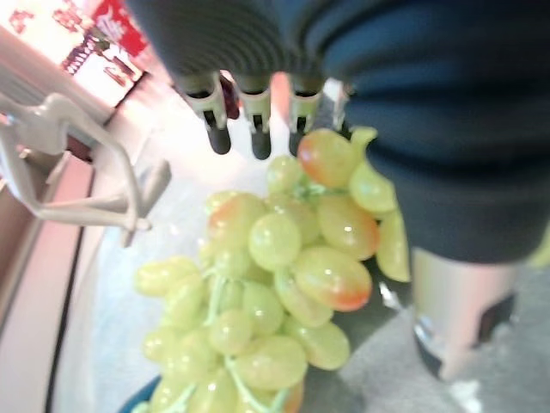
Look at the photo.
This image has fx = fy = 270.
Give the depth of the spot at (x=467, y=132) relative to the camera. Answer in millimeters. 44
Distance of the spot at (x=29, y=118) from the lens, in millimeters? 268
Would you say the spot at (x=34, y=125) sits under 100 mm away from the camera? no
